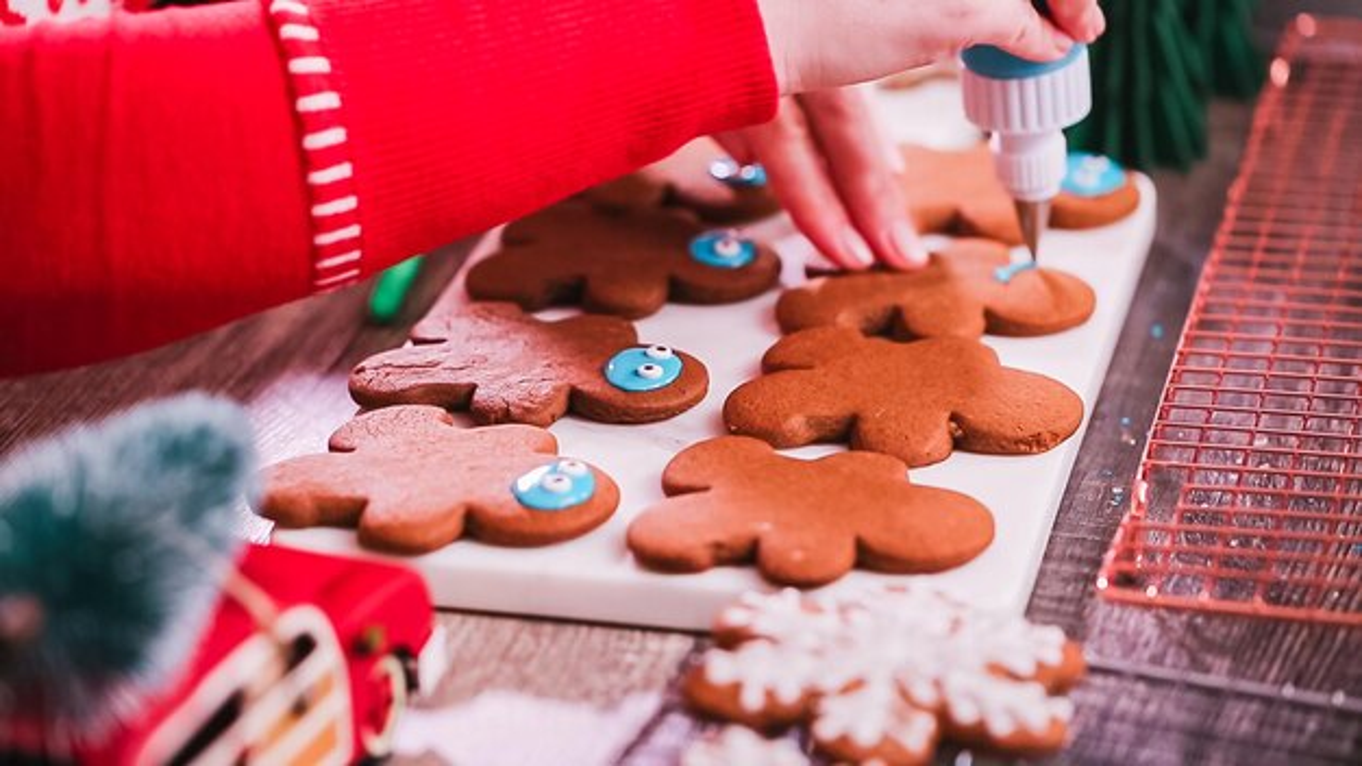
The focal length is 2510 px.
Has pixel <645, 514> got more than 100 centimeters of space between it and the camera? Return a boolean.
false
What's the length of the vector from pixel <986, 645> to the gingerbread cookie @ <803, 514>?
roughly 8.1 centimeters
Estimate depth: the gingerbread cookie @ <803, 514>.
roughly 73.5 centimeters
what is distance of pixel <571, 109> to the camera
roughly 78.2 centimeters
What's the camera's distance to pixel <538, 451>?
roughly 77.5 centimeters
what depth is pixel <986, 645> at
roughly 67.7 centimeters
